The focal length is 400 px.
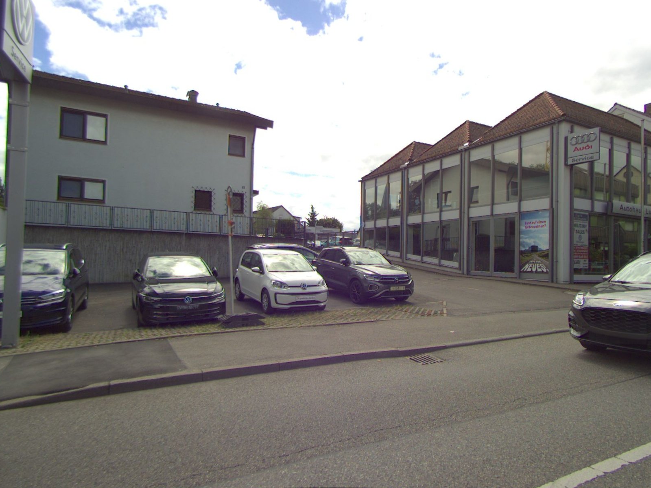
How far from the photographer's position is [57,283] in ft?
25.7

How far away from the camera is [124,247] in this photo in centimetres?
1674

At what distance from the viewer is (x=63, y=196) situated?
17.3 meters

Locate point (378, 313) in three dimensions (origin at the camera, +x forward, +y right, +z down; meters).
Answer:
(8.52, 1.13, 1.44)

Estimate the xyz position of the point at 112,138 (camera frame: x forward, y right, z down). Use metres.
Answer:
(18.23, -9.59, -4.57)

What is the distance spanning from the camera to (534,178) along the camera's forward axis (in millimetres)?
31783

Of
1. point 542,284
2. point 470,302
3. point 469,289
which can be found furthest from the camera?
point 542,284

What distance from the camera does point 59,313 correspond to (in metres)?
7.66

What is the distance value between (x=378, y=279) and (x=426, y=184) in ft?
93.6

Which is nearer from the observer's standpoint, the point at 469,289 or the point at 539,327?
the point at 539,327

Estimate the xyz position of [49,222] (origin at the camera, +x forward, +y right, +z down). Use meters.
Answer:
(15.41, -10.49, -0.79)

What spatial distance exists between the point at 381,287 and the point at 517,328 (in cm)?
407

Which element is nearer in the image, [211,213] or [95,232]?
[95,232]

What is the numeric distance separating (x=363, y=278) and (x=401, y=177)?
50.8 ft

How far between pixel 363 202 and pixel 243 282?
19.6 m

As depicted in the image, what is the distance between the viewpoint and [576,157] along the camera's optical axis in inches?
624

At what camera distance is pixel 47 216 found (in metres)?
17.1

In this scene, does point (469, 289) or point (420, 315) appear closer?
point (420, 315)

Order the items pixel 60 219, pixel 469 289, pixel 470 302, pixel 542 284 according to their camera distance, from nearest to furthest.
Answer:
1. pixel 470 302
2. pixel 469 289
3. pixel 542 284
4. pixel 60 219

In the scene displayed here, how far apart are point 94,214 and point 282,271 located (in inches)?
487

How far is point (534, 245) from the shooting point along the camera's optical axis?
17.1 meters

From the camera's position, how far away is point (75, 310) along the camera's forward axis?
30.2 feet

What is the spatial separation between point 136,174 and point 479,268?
1685 cm
